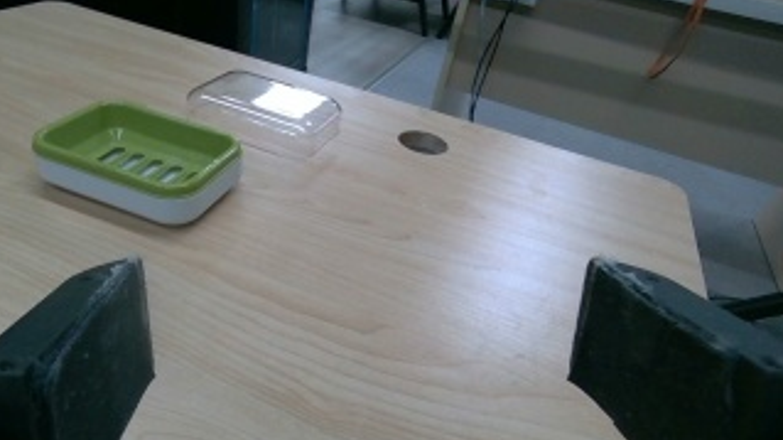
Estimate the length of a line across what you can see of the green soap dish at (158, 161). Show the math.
Physical size ≈ 13.6 cm
Edge pixels: (42, 128), (226, 189)
Size in pixels = √((226 − 42)² + (189 − 128)²) = 194 px
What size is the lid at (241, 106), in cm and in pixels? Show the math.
Physical size ≈ 13.6 cm
Edge pixels: (191, 91), (335, 134)
Size in pixels = √((335 − 191)² + (134 − 91)²) = 150 px
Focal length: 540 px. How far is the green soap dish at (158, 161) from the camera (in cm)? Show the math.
Distance = focal length × physical size ÷ size in pixels = 540 × 13.6 ÷ 194 = 37.9 cm
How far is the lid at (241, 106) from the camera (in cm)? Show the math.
Distance = focal length × physical size ÷ size in pixels = 540 × 13.6 ÷ 150 = 49.0 cm
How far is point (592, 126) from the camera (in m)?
1.39
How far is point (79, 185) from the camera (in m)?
0.36
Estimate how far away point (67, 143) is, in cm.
38.8
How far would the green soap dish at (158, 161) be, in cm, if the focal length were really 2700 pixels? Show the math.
Distance = focal length × physical size ÷ size in pixels = 2700 × 13.6 ÷ 194 = 189.3 cm
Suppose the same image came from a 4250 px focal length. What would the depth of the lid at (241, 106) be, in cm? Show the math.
Distance = focal length × physical size ÷ size in pixels = 4250 × 13.6 ÷ 150 = 385.3 cm
